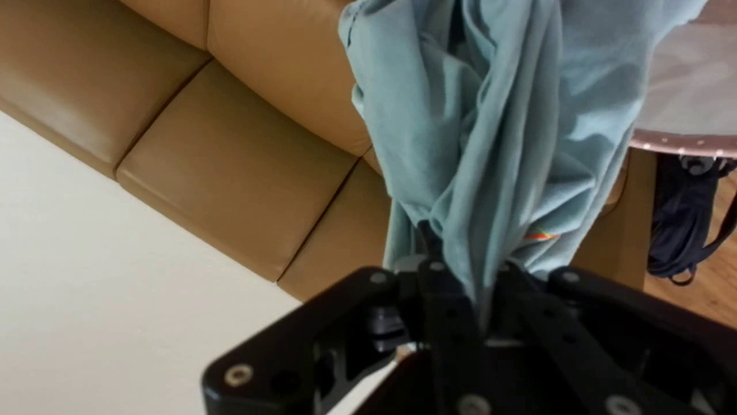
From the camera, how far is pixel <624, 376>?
0.08 m or so.
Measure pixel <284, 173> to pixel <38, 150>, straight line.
~0.76 m
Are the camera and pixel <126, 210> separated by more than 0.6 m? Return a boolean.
True
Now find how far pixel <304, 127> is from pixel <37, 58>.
0.78 m or so.
